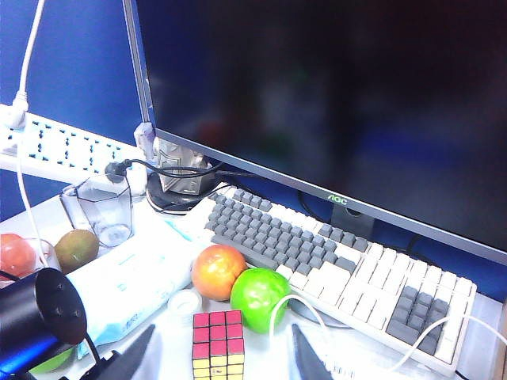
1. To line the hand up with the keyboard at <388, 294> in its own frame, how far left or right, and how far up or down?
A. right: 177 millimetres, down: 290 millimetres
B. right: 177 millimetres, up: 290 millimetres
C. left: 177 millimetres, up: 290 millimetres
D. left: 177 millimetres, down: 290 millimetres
A
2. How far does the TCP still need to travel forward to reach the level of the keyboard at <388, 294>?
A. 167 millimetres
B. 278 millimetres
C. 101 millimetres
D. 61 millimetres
B
